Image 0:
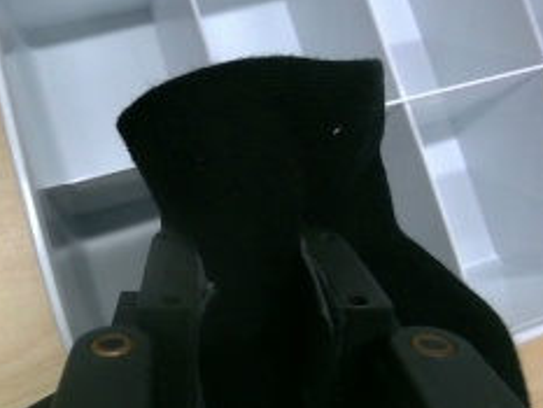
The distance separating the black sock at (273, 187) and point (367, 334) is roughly 3.1 centimetres.
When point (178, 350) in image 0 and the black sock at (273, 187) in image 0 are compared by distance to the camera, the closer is point (178, 350) in image 0.
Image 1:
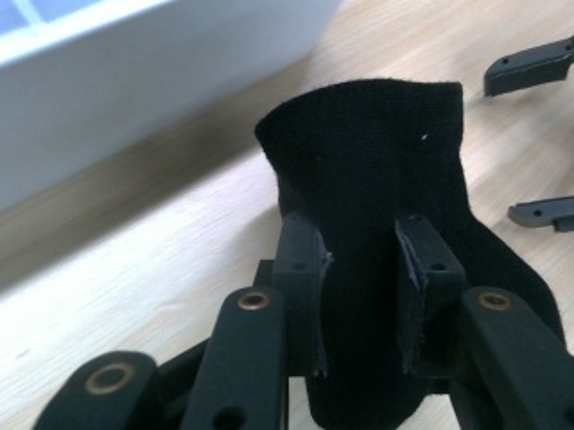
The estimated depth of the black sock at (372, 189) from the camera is 9.2 centimetres.
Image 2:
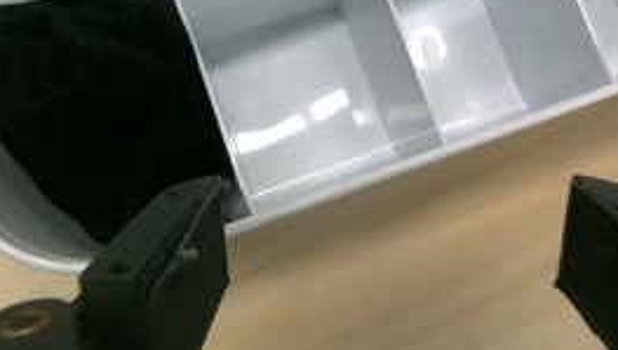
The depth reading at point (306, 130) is 20.8 centimetres.
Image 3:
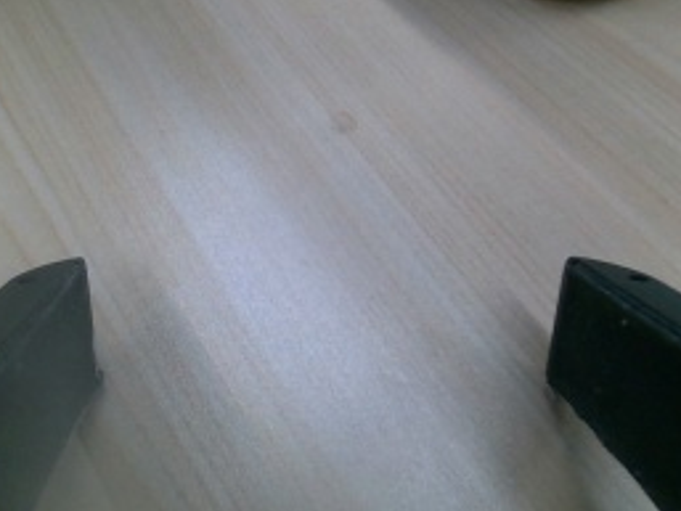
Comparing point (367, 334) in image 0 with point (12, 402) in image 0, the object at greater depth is point (12, 402) in image 0.
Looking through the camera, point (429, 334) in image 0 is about 7.5 centimetres away.
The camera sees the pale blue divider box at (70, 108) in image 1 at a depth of 10.8 centimetres.
